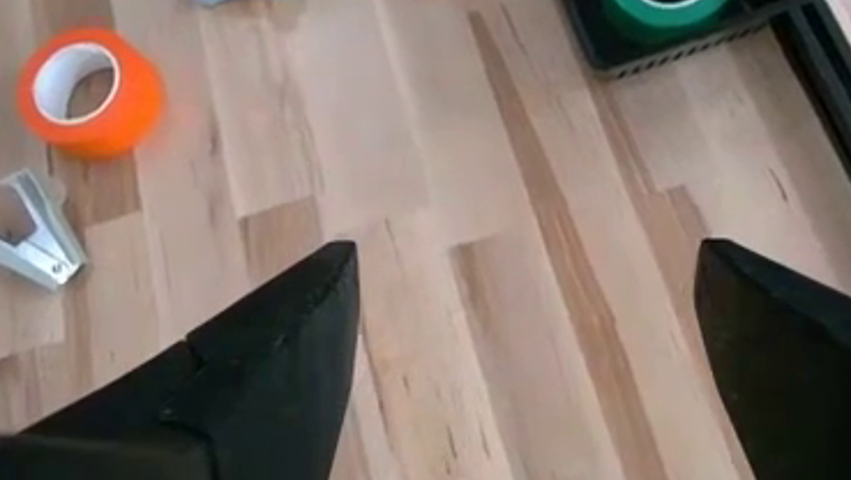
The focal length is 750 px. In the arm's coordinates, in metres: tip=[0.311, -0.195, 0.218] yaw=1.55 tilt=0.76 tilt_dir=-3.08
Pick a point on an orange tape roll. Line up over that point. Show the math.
Orange tape roll: at (81, 51)
Going straight down, the gripper lands at: (533, 392)
Offset right in the picture ~ -0.217 m
Offset up in the picture ~ 0.159 m
Picture right, in the arm's axes = (cos(yaw), sin(yaw)) = (cos(1.55), sin(1.55)) = (0.021, 1.000)
Picture up, in the arm's axes = (-sin(yaw), cos(yaw)) = (-1.000, 0.021)
Move = offset right * picture right + offset up * picture up = -0.217 * (0.021, 1.000) + 0.159 * (-1.000, 0.021) = (-0.164, -0.214) m
Goal = tip + move = (0.311, -0.195) + (-0.164, -0.214) = (0.147, -0.409) m
Distance to move = sqrt((-0.164)**2 + (-0.214)**2) = 0.270 m
Lined up to begin with (within 0.02 m)? 0.270 >= 0.02, so no
